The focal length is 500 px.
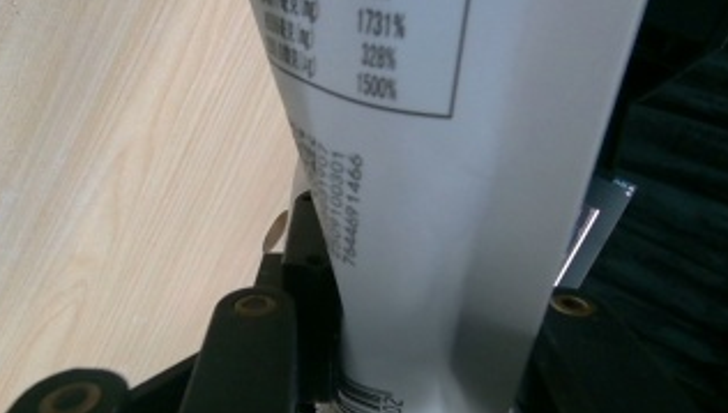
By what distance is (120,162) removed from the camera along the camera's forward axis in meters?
0.237

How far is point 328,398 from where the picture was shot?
0.082 m

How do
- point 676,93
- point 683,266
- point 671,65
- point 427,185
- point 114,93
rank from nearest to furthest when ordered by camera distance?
point 427,185, point 114,93, point 671,65, point 676,93, point 683,266

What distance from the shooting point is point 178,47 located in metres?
0.236

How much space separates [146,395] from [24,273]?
192 mm

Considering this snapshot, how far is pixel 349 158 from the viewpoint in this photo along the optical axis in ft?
0.201

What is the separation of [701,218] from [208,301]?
185.6cm

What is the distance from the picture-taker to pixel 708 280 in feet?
5.963

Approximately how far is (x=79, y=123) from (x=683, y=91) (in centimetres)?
189.6

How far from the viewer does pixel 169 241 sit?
316 millimetres

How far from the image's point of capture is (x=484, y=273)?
0.219ft

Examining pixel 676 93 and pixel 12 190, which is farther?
pixel 676 93

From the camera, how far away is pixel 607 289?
1.878 meters

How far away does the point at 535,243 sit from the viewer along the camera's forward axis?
63 millimetres

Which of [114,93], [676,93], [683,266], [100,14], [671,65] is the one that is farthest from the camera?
[683,266]

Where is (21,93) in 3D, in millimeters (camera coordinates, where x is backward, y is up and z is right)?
(-171, 40, -122)

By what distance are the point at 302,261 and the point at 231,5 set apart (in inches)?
8.53

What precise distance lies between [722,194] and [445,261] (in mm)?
2048

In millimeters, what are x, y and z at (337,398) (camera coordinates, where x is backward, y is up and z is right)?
(-84, -32, -5)

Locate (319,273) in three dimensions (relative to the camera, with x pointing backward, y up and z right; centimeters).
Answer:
(-8.2, -1.1, -0.7)

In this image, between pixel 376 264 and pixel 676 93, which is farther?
pixel 676 93

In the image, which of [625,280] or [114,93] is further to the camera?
[625,280]

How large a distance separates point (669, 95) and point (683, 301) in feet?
2.433
